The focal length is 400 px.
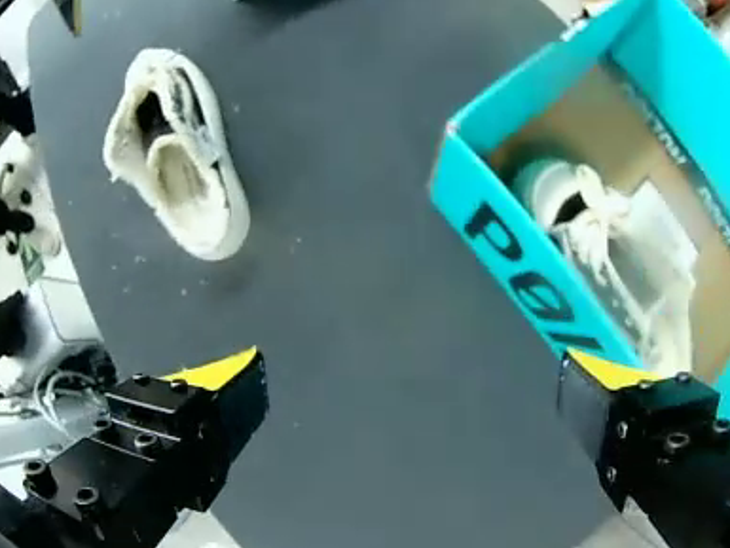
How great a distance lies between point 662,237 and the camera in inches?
13.87

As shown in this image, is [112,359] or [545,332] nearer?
[545,332]

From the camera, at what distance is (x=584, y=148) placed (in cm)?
36.6

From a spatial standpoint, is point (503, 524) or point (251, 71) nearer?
point (503, 524)

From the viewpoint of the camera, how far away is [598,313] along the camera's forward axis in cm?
21.0

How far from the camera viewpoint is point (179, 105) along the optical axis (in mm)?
329

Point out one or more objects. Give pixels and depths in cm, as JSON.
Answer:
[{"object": "box", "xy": [511, 243], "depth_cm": 26.5}]

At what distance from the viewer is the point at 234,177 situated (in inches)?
15.08

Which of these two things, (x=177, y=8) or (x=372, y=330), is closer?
(x=372, y=330)

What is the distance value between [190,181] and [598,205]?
38.1 cm

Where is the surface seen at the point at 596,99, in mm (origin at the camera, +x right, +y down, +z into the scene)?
(259, -193, 366)

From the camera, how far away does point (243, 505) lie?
36.9cm

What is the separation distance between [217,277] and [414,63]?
0.309 m

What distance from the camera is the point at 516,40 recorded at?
0.385 m

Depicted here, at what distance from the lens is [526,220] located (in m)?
0.217

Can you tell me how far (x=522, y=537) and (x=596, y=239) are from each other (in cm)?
32.3

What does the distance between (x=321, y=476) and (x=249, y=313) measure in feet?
0.580

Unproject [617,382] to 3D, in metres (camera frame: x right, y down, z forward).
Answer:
(0.061, 0.029, 0.083)
